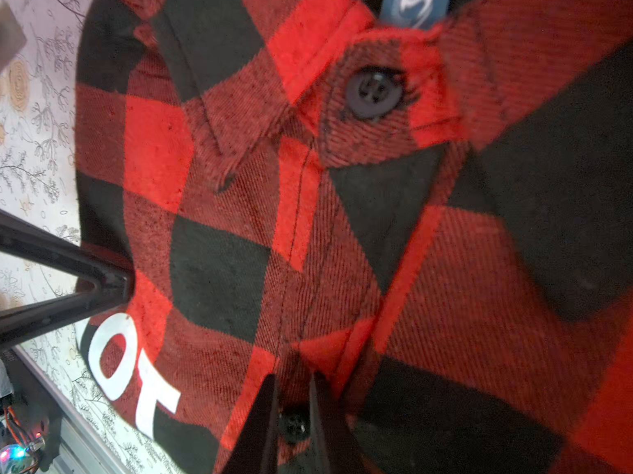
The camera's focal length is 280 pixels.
| sensor-to-point at (390, 129) distance | 0.066 metres. |
| the black button near (293, 423) camera range | 0.090 metres. |
| the point at (194, 169) depth from viewpoint | 0.094 metres. |
| camera depth of the point at (384, 309) | 0.075 metres. |
| estimated depth of the point at (580, 315) | 0.059 metres. |
| the point at (462, 183) camera depth | 0.064 metres. |
| the point at (387, 233) observed depth | 0.071 metres. |
| distance from camera to the point at (435, 135) | 0.064 metres. |
